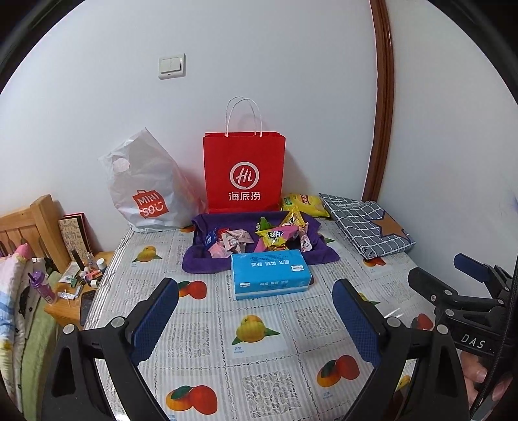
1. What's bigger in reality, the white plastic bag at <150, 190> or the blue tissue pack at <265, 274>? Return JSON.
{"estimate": "white plastic bag"}
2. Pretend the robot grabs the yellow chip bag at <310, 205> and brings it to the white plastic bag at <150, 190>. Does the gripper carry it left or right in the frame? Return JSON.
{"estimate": "left"}
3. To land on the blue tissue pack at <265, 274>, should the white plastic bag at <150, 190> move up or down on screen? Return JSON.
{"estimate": "down"}
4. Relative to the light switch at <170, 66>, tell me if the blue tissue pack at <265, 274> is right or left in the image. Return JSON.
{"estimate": "right"}
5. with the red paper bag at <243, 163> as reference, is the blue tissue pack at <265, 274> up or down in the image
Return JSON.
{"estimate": "down"}
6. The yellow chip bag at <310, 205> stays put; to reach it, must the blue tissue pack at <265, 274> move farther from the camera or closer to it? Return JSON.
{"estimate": "farther"}
